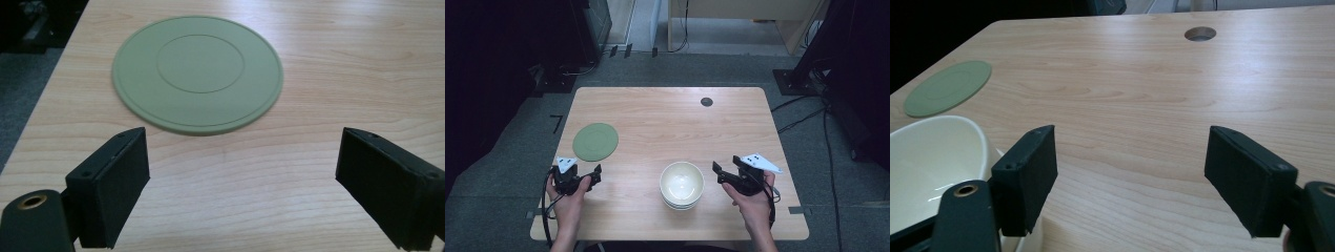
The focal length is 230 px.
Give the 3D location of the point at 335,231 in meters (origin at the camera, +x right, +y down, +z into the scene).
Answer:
(0.072, 0.068, 0.145)

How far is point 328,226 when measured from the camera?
0.15m

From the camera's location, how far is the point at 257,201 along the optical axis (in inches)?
5.99

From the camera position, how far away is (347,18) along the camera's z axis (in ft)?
0.97

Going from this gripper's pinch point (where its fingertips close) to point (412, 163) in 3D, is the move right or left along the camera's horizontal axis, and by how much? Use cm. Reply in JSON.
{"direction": "right", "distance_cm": 4.4}

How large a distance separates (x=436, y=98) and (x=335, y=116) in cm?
11.6

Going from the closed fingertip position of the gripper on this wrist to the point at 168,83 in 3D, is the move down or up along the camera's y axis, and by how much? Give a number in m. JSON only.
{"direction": "up", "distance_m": 0.045}

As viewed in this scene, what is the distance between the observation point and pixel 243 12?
0.28m

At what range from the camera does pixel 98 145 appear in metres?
0.17

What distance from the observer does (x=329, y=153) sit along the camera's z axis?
0.18 m

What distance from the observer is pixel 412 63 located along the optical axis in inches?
9.94

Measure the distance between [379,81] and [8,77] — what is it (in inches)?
52.81

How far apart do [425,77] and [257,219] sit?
243mm

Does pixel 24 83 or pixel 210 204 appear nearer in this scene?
pixel 210 204

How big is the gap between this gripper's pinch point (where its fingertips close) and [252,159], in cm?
5.9

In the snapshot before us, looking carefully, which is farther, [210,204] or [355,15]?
[355,15]

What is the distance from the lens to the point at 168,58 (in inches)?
8.52

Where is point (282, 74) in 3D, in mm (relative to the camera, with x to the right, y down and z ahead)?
(58, -50, 218)

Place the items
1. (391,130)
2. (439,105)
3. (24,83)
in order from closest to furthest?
1. (391,130)
2. (439,105)
3. (24,83)

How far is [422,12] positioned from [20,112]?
123.9cm

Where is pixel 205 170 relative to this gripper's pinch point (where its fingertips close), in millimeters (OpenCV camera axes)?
(-22, 24, 48)

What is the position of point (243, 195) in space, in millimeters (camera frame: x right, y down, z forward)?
(14, 47, 153)

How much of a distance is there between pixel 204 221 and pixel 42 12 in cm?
157.8

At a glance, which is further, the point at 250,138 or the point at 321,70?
the point at 321,70

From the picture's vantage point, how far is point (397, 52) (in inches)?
10.30

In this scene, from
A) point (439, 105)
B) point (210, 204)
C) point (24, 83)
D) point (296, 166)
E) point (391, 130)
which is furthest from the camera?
point (24, 83)

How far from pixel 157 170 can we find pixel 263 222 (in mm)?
79
